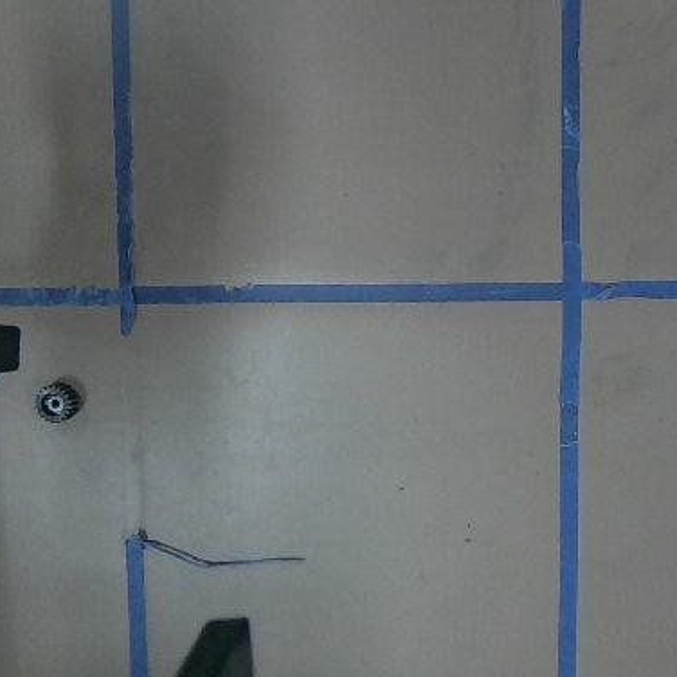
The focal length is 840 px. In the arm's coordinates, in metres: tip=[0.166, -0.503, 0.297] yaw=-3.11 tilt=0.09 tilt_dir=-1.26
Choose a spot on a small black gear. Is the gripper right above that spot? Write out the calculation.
Small black gear: pixel (58, 402)
Where the gripper would land: (478, 424)
Gap right in the picture ≈ -0.236 m
Gap up in the picture ≈ 0.017 m
Picture right, in the arm's axes = (cos(yaw), sin(yaw)) = (cos(-3.11), sin(-3.11)) = (-1.000, -0.032)
Picture up, in the arm's axes = (-sin(yaw), cos(yaw)) = (0.032, -1.000)
Move = gap right × picture right + gap up × picture up = -0.236 × (-1.000, -0.032) + 0.017 × (0.032, -1.000) = (0.237, -0.009) m
Goal = tip + move = (0.166, -0.503) + (0.237, -0.009) = (0.403, -0.512) m
Length of the move = √(0.237² + (-0.009)²) = 0.237 m
Lined up (within 0.02 m)? 0.237 ≥ 0.02, so no
